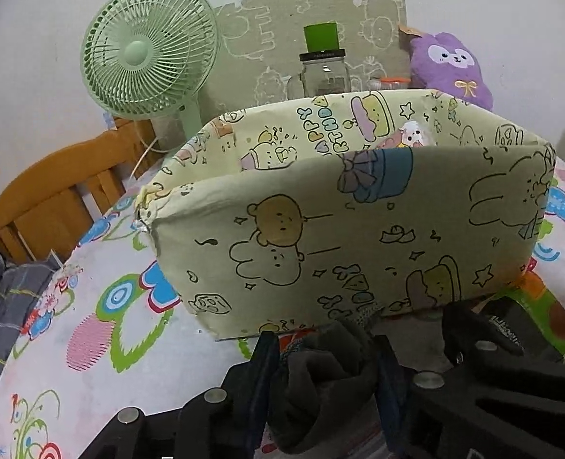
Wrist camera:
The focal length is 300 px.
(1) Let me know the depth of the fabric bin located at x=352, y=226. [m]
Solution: 0.115 meters
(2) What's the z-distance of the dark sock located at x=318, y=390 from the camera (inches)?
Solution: 3.0 inches
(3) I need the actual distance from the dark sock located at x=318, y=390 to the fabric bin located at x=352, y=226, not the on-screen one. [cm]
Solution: 6.4 centimeters
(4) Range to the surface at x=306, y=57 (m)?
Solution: 0.396 meters
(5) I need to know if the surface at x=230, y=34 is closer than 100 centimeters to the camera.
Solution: yes
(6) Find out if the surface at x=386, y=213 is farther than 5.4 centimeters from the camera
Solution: yes
